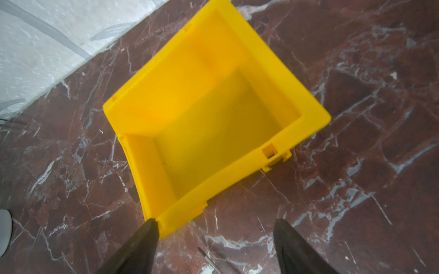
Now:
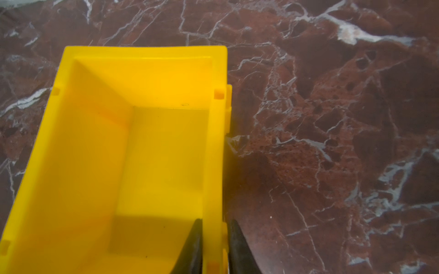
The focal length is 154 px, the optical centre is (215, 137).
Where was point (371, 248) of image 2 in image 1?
[316, 167]
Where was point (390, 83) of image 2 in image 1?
[286, 32]
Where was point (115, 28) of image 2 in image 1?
[88, 94]
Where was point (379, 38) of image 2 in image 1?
[266, 5]
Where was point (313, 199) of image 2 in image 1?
hidden
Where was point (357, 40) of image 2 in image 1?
[251, 14]
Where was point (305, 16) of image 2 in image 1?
hidden
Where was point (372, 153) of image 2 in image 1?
hidden
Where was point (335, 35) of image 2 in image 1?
hidden
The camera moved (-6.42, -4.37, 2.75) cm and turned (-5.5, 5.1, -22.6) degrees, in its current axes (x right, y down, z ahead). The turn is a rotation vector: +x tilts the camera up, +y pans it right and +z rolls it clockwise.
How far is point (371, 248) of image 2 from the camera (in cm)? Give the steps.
In image 1: (316, 167)
Lens distortion: small, but non-square pixels can throw off triangulation
Depth ~ 13.0 cm
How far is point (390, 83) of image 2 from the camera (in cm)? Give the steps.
In image 1: (286, 32)
Lens distortion: small, but non-square pixels can throw off triangulation
Depth ~ 15.1 cm
